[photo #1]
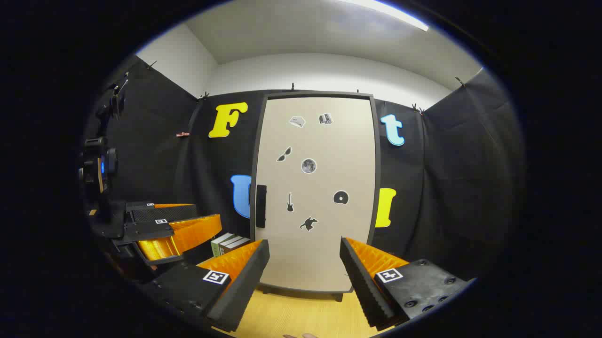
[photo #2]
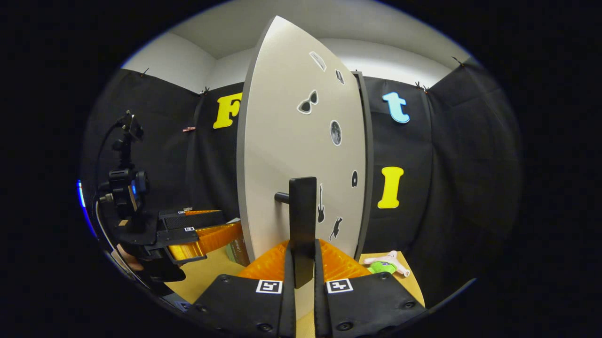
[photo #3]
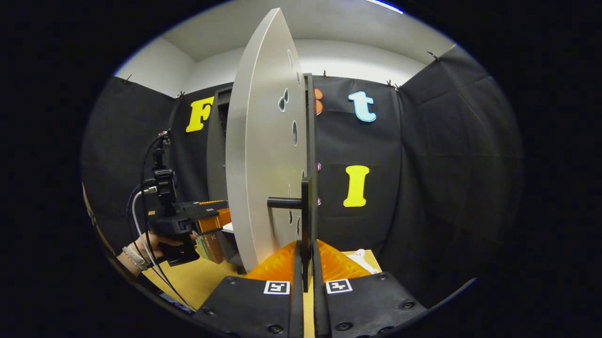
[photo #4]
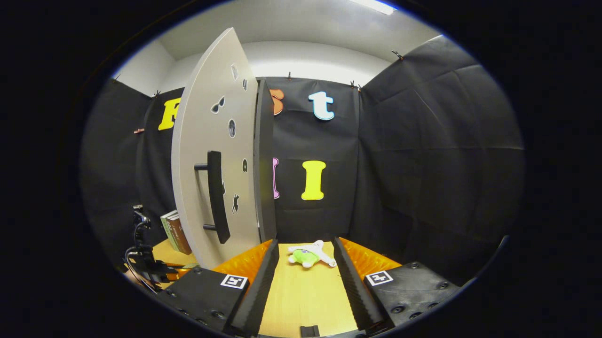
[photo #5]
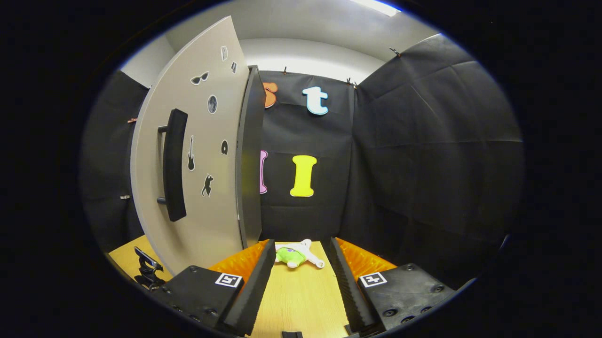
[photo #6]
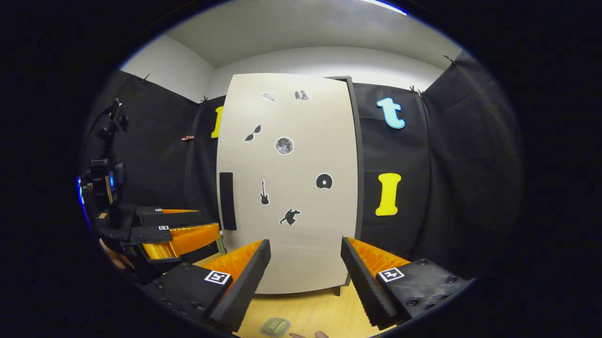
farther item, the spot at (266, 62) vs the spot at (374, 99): The spot at (266, 62).
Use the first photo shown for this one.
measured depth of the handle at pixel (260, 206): 17.0 inches.
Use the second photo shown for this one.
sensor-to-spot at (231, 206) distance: 29.0 inches.
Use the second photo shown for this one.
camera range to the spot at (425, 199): 17.0 inches.
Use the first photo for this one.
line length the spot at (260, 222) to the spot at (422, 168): 31.9 inches.
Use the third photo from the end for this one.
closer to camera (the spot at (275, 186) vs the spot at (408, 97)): The spot at (408, 97).
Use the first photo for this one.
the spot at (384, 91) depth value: 31.2 inches.
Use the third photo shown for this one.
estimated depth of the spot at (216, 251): 12.5 inches.
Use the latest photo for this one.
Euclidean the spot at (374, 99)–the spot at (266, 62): 35.3 inches.
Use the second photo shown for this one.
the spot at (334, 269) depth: 3.0 inches.
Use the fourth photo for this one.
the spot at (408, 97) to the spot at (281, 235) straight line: 28.7 inches.
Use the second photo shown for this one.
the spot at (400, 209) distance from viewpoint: 18.2 inches.
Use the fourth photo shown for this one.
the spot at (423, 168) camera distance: 12.0 inches.
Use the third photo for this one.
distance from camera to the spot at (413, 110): 16.1 inches.
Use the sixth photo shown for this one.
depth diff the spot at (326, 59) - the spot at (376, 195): 5.0 inches.
